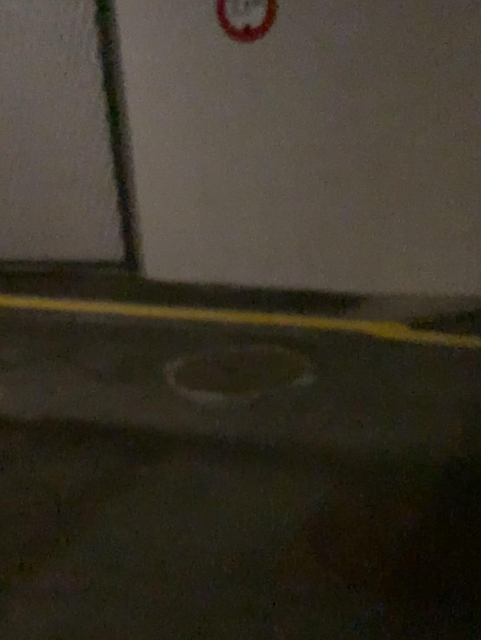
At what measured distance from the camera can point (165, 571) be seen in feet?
8.89

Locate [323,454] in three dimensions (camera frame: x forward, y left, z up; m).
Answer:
(3.48, -0.33, -0.54)

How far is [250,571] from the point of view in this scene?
8.82 feet

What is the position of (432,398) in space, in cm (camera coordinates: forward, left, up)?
(398, -87, -36)

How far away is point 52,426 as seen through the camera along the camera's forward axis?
153 inches

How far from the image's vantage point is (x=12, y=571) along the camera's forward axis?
9.02 ft

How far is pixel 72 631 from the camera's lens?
2424mm

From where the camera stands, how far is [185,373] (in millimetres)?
4448

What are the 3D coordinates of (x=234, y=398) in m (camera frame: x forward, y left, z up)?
(4.10, 0.03, -0.37)

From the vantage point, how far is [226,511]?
308cm

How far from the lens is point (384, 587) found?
8.43 feet

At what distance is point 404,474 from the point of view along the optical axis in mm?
3269
